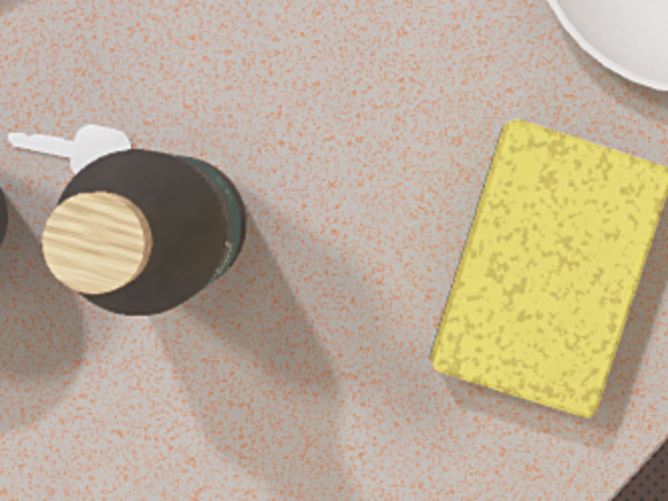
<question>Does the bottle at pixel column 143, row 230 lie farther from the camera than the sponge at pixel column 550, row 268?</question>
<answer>No.</answer>
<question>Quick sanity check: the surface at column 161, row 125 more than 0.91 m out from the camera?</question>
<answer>No.</answer>
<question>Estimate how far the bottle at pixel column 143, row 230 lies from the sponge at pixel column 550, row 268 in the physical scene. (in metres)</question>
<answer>0.242</answer>
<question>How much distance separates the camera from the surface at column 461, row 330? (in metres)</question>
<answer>0.656</answer>
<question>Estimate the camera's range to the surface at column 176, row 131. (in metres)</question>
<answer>0.691</answer>
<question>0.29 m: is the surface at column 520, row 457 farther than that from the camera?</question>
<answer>Yes.</answer>
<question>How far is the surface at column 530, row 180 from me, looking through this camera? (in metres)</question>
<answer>0.653</answer>
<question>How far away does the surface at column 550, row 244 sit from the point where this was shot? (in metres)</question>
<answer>0.654</answer>
